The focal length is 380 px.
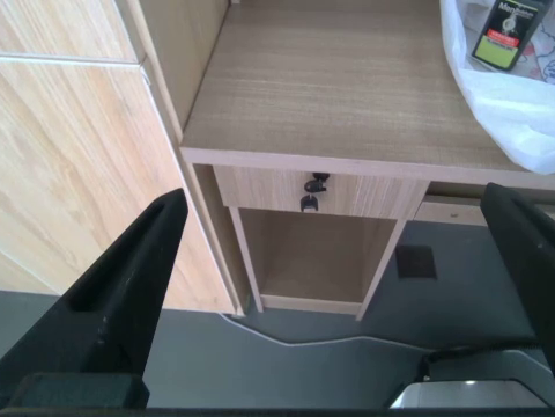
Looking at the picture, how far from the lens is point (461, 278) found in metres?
1.120

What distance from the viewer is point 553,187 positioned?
45.0 cm

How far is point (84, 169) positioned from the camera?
54.6cm

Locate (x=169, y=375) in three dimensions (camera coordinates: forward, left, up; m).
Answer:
(1.011, 0.284, -0.443)

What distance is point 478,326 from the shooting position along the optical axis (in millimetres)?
1043

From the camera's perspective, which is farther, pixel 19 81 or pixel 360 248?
pixel 360 248

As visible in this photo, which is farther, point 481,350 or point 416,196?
point 481,350

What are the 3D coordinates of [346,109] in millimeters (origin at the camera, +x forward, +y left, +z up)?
(505, -93, 131)

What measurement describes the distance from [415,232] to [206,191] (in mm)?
836

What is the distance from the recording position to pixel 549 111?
0.401 m

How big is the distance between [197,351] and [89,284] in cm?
103.7

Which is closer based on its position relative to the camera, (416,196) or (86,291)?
(86,291)

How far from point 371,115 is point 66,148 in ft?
1.322

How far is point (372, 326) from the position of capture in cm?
105.5

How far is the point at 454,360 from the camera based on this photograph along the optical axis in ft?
3.263

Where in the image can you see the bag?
(540, 81)

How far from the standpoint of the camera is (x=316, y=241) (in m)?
1.066

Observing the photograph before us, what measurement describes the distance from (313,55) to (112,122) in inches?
11.95
